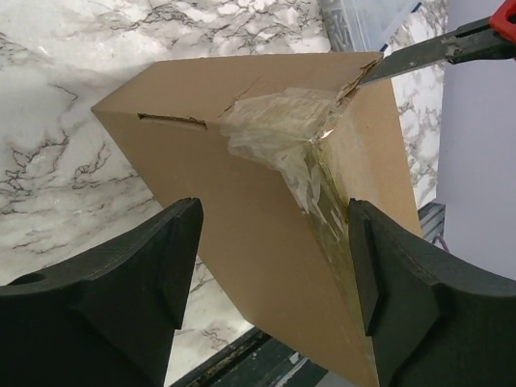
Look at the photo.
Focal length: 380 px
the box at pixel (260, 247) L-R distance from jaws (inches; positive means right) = -0.4
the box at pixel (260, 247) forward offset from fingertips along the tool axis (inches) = 0.8
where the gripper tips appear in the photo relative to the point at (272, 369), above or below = above
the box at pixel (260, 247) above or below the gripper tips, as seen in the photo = below
